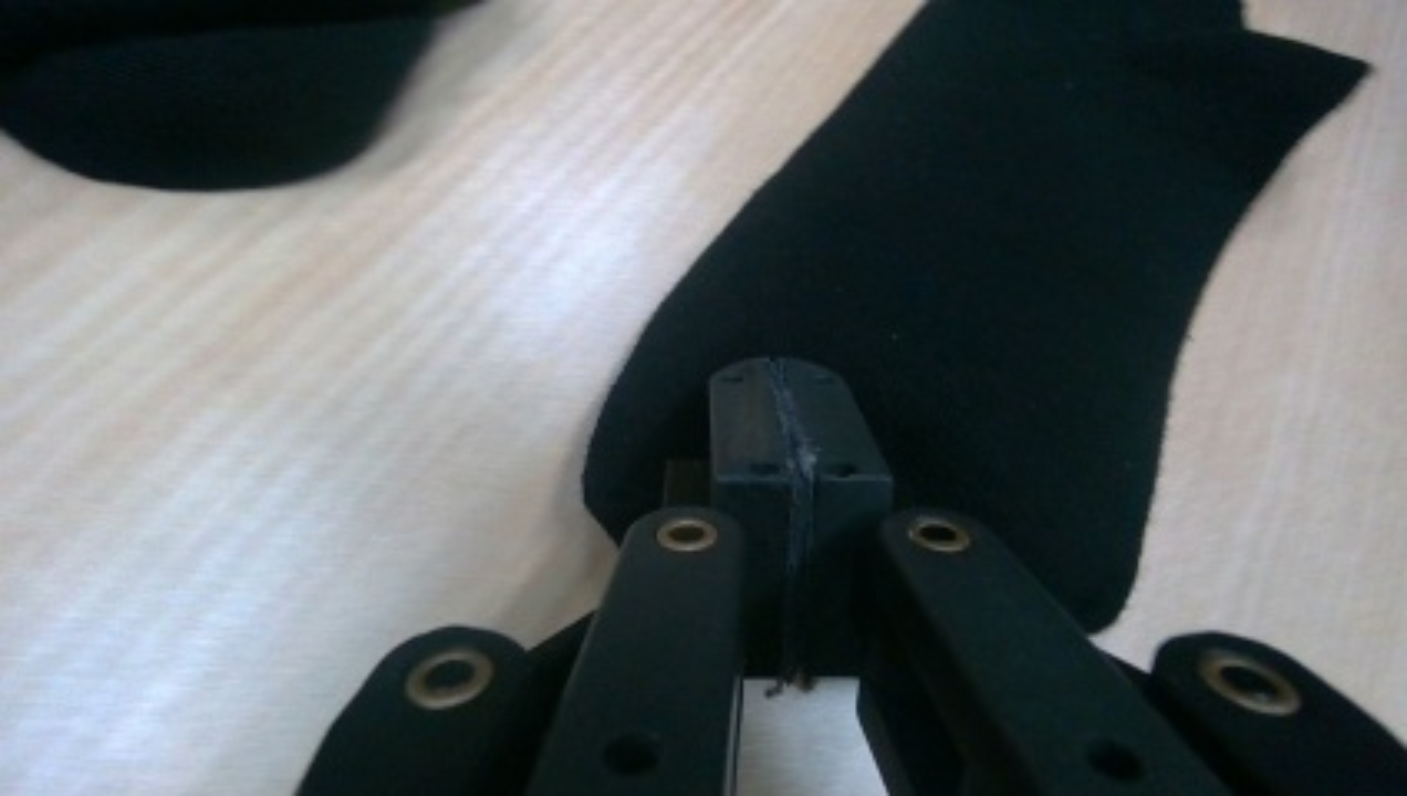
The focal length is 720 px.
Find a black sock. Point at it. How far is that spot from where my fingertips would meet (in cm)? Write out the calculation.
Where the fingertips would meet: pixel (765, 446), depth: about 11.4 cm
Black sock: pixel (970, 253), depth: about 13.6 cm
Forward = object depth - fingertip depth = 13.6 - 11.4 = 2.2 cm
Right of the fingertips: about 4.1 cm
Down from the fingertips: about -3.5 cm
Total distance = sqrt(forward^2 + right^2 + down^2) = sqrt(2.2^2 + 4.1^2 + (-3.5)^2) = 5.8 cm
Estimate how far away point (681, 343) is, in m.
0.11
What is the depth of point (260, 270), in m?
0.12
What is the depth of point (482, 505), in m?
0.10
